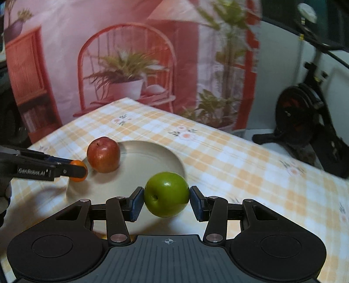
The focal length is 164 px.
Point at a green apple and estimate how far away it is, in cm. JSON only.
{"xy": [166, 196], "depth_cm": 12.3}
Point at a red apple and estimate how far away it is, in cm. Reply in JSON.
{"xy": [103, 154], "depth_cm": 24.6}
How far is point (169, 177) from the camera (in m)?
0.13
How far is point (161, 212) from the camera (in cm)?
12.7
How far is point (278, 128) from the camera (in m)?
1.14
